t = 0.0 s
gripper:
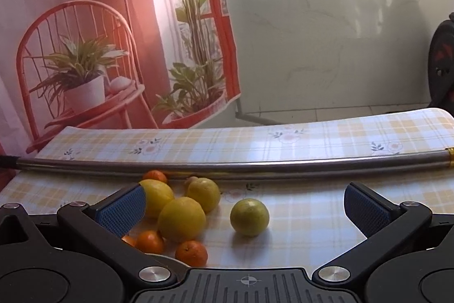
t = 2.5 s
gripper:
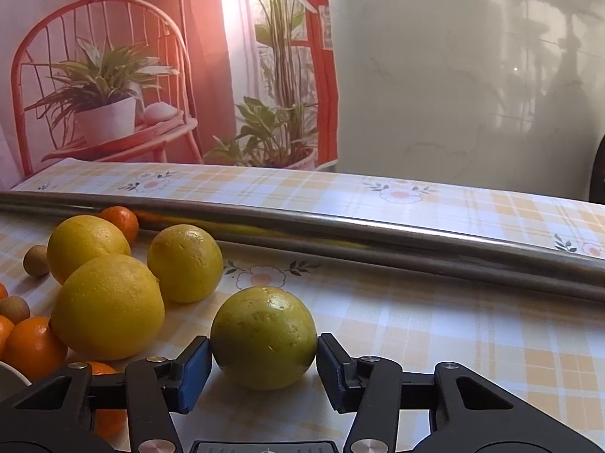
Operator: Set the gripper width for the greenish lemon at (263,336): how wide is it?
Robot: Probably around 4.0 centimeters.
